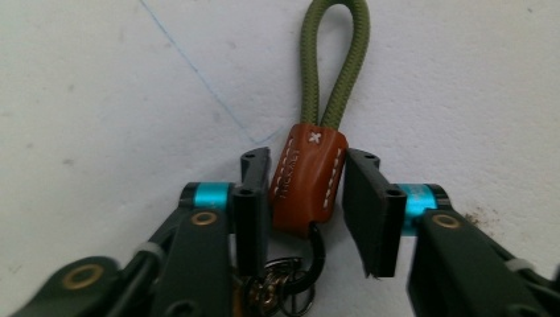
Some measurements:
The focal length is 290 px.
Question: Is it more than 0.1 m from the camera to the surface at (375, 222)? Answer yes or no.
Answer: No.

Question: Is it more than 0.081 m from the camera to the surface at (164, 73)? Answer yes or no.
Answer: Yes.

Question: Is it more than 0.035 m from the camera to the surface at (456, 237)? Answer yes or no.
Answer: Yes.

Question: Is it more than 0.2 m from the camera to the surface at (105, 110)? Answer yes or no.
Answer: No.

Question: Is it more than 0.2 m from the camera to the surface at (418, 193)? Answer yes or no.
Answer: No.

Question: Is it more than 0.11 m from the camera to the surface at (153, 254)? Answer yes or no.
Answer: No.

